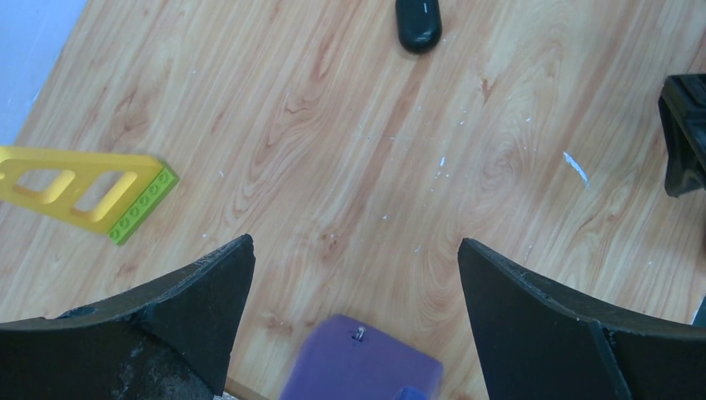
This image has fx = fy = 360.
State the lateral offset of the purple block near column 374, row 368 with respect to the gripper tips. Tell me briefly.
Looks like 11 mm right.
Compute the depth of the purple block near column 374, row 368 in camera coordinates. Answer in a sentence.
The purple block near column 374, row 368 sits about 240 mm away.
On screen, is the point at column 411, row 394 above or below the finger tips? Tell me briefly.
The point at column 411, row 394 appears below the finger tips in the photo.
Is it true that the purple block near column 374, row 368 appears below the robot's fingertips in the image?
Yes.
